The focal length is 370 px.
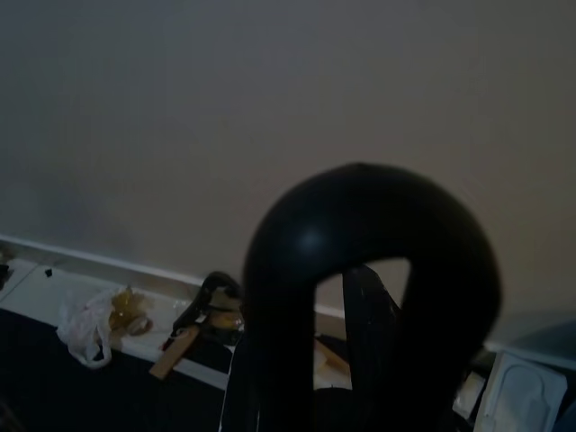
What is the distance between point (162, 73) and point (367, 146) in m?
0.26

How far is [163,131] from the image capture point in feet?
1.64

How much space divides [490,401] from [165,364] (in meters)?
0.56

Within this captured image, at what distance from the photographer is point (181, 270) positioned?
75.1 cm

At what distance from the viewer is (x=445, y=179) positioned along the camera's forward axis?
1.315 feet

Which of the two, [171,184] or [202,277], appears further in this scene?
[202,277]

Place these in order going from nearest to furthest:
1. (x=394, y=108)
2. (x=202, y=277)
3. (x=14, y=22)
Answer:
(x=394, y=108) → (x=14, y=22) → (x=202, y=277)

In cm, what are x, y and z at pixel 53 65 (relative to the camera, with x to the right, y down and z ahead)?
(-31.2, -19.7, 48.9)

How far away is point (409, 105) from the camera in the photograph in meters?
0.36

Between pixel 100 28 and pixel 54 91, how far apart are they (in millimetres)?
159

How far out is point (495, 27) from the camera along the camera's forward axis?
29.3 cm

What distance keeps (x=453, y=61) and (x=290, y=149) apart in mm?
199

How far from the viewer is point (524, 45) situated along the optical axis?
29.4 cm

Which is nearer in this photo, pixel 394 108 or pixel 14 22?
pixel 394 108

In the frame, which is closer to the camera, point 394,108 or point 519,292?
point 394,108

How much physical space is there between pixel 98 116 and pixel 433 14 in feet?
1.49

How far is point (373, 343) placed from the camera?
0.08 metres

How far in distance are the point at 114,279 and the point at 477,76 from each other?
829mm

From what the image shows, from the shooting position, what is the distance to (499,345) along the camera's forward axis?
22.46 inches

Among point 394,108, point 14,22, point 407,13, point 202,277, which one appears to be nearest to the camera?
point 407,13

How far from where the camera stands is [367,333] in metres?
0.08

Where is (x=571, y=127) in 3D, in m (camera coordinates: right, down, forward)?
(0.256, -0.075, 0.324)

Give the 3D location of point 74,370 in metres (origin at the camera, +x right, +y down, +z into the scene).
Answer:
(-0.422, 0.316, 0.727)
